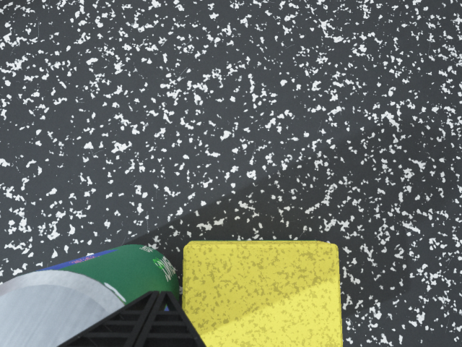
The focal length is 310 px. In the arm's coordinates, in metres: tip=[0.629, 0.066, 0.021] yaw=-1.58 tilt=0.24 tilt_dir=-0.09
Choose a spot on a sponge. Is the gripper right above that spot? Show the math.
Sponge: at (263, 293)
Spot straight below the gripper: (187, 256)
Offset right in the image ≈ 0.049 m
Offset up in the image ≈ -0.016 m
Image right, in the arm's axes = (cos(yaw), sin(yaw)) = (cos(-1.58), sin(-1.58)) = (-0.009, -1.000)
Image up, in the arm's axes = (-sin(yaw), cos(yaw)) = (1.000, -0.009)
Move = offset right × image right + offset up × image up = 0.049 × (-0.009, -1.000) + (-0.016) × (1.000, -0.009) = (-0.016, -0.049) m
Target = tip + move = (0.629, 0.066) + (-0.016, -0.049) = (0.613, 0.017) m
Length of the move = √((-0.016)² + (-0.049)²) = 0.052 m
Lined up (within 0.02 m)? 0.052 ≥ 0.02, so no
